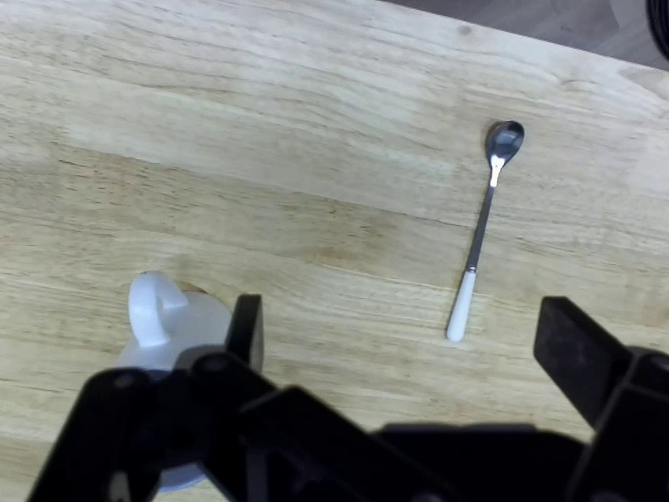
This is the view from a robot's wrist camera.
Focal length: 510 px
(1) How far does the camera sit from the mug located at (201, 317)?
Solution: 349 mm
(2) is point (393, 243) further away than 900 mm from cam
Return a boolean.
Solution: False
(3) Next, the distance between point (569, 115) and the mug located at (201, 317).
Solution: 303 mm
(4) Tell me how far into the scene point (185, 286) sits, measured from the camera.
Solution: 395 mm
